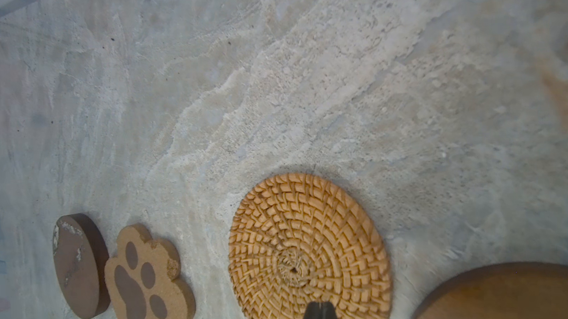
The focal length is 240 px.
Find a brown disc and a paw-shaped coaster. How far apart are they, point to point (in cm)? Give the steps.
Brown disc: at (80, 249), depth: about 24.8 cm
Paw-shaped coaster: at (153, 298), depth: about 20.4 cm
Offset across the image: about 11.1 cm
Depth offset = 24.8 - 20.4 = 4.4 cm
Straight-line distance = sqrt(offset across the image^2 + depth offset^2) = sqrt(11.1^2 + 4.4^2) = 11.9 cm
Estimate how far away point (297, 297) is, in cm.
13.9
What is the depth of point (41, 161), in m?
0.30
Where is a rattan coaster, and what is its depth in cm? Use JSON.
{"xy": [307, 253], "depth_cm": 13.4}
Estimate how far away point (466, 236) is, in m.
0.10
